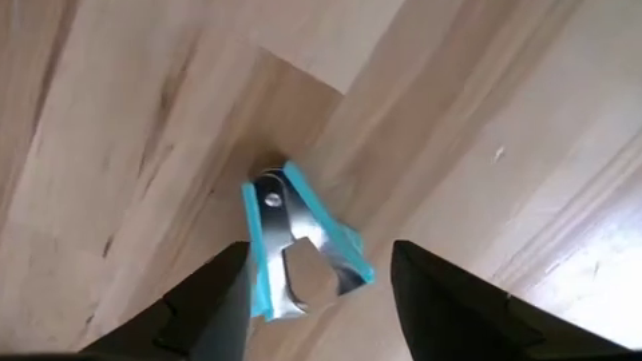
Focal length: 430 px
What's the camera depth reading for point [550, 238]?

19.2 cm

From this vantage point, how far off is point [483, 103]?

16.3 cm

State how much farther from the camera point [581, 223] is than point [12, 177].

4.0 cm

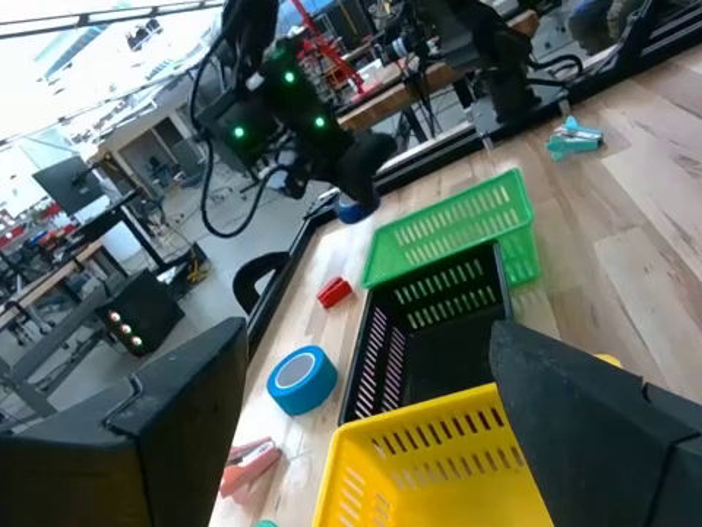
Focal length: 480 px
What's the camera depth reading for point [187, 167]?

452.4 cm

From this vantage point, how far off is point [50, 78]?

393.5 cm

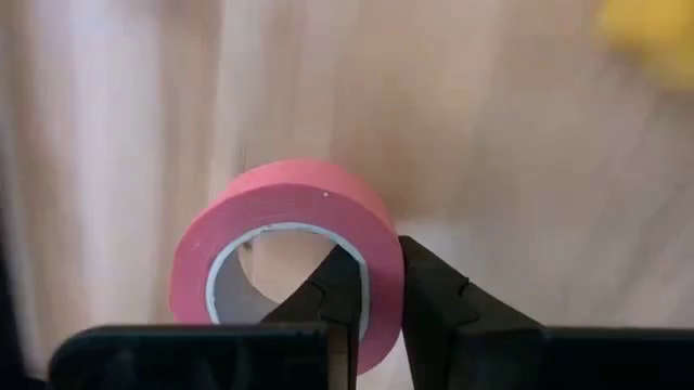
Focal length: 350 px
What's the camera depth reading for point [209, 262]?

8.3 cm

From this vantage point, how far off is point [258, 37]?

11.5 cm

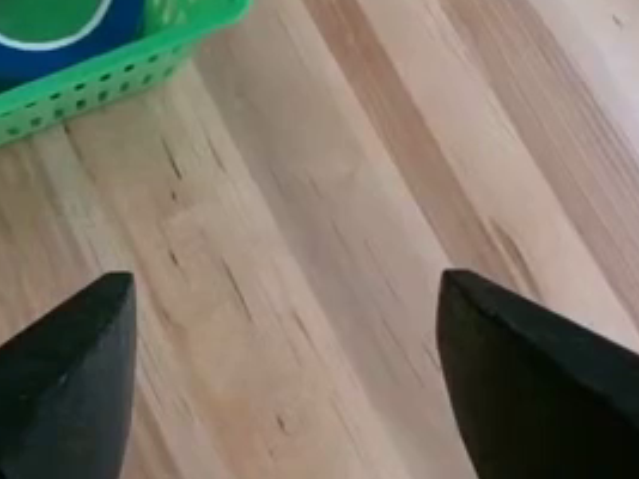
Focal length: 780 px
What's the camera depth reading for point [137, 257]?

22.9 cm

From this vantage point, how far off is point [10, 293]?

21.8 cm

